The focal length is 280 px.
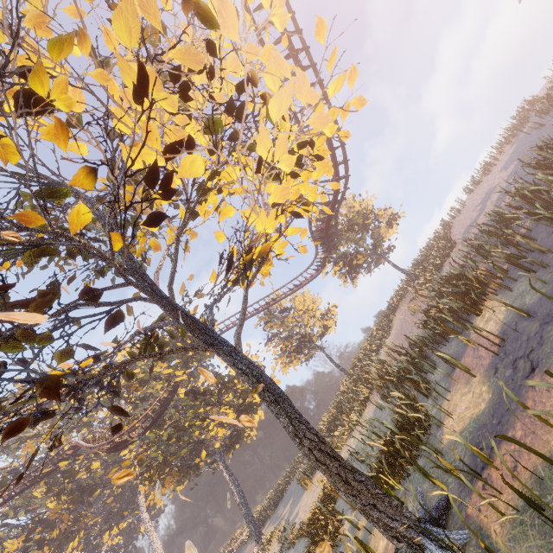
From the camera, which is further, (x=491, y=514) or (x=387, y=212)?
(x=387, y=212)

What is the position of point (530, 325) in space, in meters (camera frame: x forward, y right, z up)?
(6.40, 5.89, -1.13)

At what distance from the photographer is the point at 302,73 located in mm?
3875

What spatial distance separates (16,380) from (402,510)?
6.36m

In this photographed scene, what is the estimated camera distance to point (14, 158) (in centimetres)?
230

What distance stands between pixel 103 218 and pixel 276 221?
3.85 metres

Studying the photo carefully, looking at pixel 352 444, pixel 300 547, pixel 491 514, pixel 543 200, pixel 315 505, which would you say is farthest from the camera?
pixel 352 444

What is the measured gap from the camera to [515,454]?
15.1 feet

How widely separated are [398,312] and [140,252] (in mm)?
25563

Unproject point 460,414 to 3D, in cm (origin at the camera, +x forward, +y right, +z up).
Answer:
(692, 462, -345)

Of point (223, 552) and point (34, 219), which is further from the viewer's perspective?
point (223, 552)

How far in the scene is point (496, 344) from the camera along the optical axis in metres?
7.07

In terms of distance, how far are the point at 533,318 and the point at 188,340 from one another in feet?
89.3

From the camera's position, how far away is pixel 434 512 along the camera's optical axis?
16.7 feet

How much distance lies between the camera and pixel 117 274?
10.3 m

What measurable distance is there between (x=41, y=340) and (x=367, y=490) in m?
5.55

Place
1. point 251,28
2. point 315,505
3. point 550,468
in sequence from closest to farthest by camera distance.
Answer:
1. point 550,468
2. point 251,28
3. point 315,505

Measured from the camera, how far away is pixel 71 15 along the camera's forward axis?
3.74m

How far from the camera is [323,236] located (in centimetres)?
2234

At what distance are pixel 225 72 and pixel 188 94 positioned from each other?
6.49 ft

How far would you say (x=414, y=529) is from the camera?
468cm

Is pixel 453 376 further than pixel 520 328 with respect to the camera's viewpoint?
Yes

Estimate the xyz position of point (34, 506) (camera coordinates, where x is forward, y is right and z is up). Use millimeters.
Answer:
(29438, -25804, -24516)
